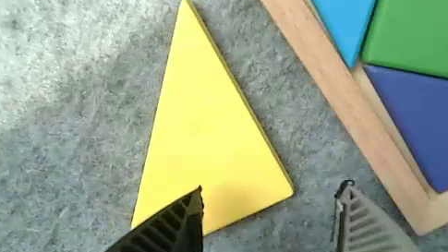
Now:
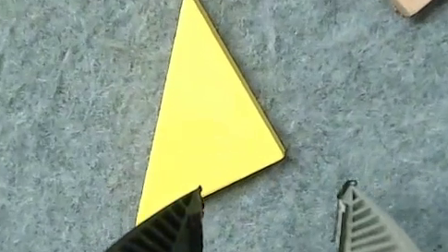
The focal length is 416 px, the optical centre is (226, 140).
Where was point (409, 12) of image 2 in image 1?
[416, 232]
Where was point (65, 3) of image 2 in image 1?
[68, 164]
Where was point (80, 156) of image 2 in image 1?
out of view
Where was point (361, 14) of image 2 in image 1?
hidden
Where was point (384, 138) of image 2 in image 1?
out of view
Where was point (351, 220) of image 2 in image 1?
on the gripper
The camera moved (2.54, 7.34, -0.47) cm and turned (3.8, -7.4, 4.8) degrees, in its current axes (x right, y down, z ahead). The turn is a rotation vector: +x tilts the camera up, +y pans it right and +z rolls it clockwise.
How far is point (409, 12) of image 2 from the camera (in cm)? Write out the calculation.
Same point in image 1: (416, 232)
Lens distortion: small
Without the rotation = (416, 232) rotated by (-3.8, 7.4, -4.8) degrees = (498, 249)
Parallax in y = 249 - 12 = 237 px
Pixels from centre = 249 - 140 = 109 px
Depth = (focal length × move down - pixels from centre × move ahead) / parallax = (416 × 7.34 - 109 × (-0.47)) / 237 = (3053.44 - (-51.23)) / 237 = 3104.67 / 237 = 13.1 cm
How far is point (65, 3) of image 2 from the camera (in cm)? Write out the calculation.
Same point in image 1: (68, 164)
Lens distortion: small
Without the rotation = (68, 164) rotated by (-3.8, 7.4, -4.8) degrees = (130, 201)
Parallax in y = 201 - 3 = 198 px
Pixels from centre = 201 - 140 = 61 px
Depth = (focal length × move down - pixels from centre × move ahead) / parallax = (416 × 7.34 - 61 × (-0.47)) / 198 = (3053.44 - (-28.67)) / 198 = 3082.11 / 198 = 15.6 cm
